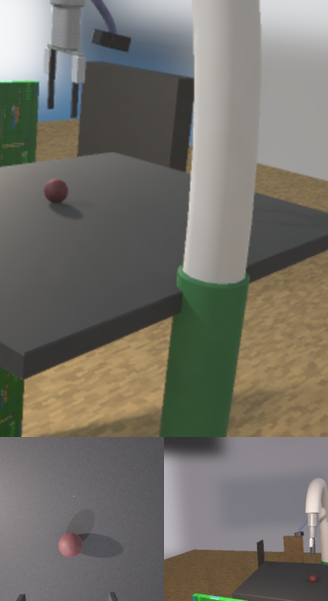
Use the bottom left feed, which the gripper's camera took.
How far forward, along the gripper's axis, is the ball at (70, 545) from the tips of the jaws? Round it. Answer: 11 centimetres.
